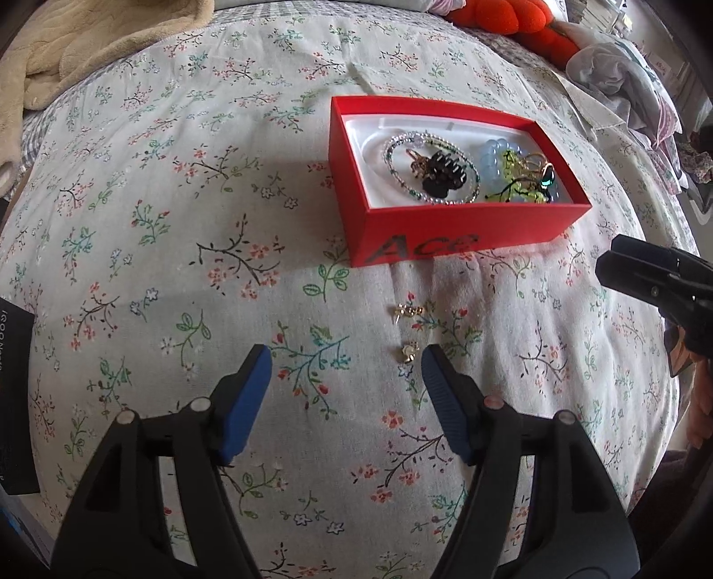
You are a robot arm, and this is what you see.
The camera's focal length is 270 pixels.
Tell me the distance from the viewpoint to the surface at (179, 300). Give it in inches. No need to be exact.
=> 5 inches
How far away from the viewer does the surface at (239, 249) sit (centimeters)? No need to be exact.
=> 16 centimeters
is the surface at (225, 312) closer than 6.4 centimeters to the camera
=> No
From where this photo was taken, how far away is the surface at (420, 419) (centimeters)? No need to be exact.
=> 13 centimeters
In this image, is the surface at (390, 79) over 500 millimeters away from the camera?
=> No
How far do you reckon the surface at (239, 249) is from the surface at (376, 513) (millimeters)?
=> 172 millimeters
